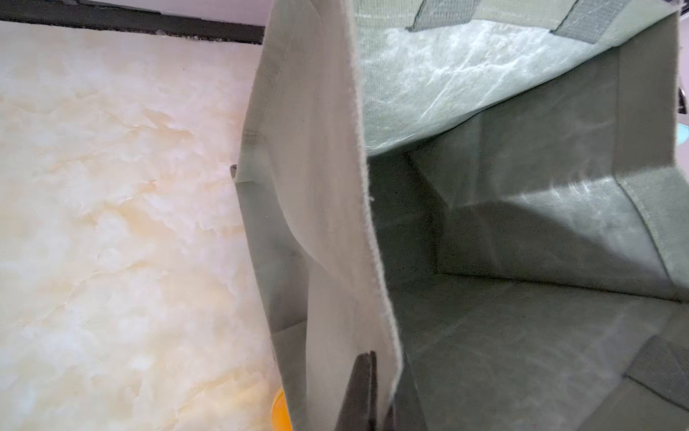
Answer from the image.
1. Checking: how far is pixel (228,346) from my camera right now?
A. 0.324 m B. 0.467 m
A.
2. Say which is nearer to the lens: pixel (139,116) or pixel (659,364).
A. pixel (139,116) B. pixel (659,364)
B.
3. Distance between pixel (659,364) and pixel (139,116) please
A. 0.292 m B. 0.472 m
B.
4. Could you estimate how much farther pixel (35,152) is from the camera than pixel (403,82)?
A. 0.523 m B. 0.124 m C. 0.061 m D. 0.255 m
B.
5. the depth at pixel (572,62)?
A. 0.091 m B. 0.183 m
B.
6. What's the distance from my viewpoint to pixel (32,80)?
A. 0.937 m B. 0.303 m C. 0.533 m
B.
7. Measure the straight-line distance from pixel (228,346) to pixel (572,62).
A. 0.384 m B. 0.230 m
A.
